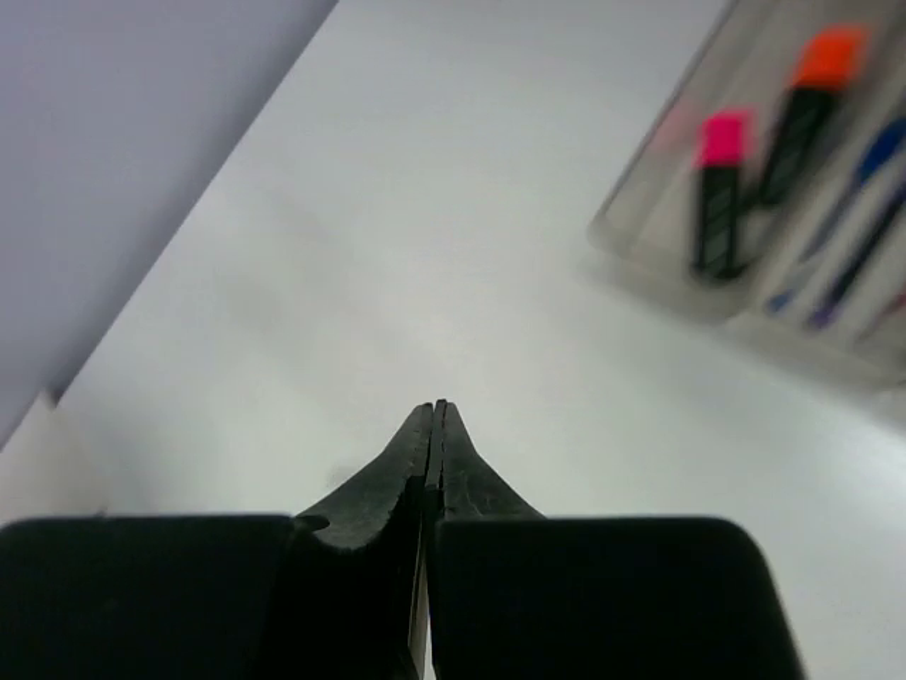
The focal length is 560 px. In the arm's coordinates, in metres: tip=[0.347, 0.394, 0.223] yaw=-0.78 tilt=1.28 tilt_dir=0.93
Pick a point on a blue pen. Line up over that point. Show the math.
Blue pen: pixel (885, 145)
Spot straight below the gripper: (602, 490)
Gap right in the image ≈ 0.167 m
Gap up in the image ≈ 0.158 m
Image right, in the arm's axes = (cos(yaw), sin(yaw)) = (cos(-0.78), sin(-0.78)) = (0.711, -0.703)
Image up, in the arm's axes = (-sin(yaw), cos(yaw)) = (0.703, 0.711)
Move = gap right × image right + gap up × image up = 0.167 × (0.711, -0.703) + 0.158 × (0.703, 0.711) = (0.230, -0.005) m
Goal = tip + move = (0.347, 0.394) + (0.230, -0.005) = (0.577, 0.389) m
Length of the move = √(0.230² + (-0.005)²) = 0.230 m
Lined up before the move (within 0.02 m)? 0.230 ≥ 0.02, so no
